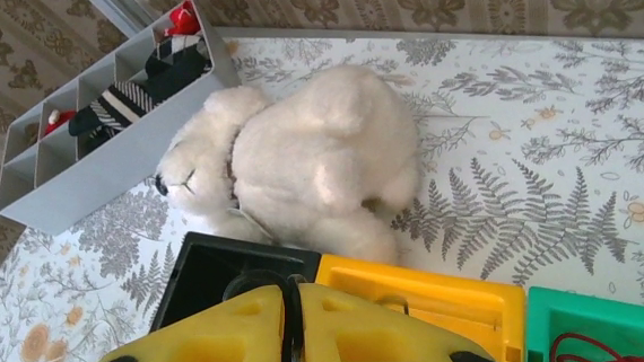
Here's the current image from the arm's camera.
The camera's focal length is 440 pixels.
(1) Which way should a virtual pan shift the view, right or left, so that the yellow plastic bin located at [484, 311] drifts toward the centre?
Solution: Right.
(2) In normalised coordinates running from -1 at the right edge to +1 at the left edge, is the yellow plastic bin located at [484, 311]'s horizontal coordinate positive or negative?
Solution: Negative.
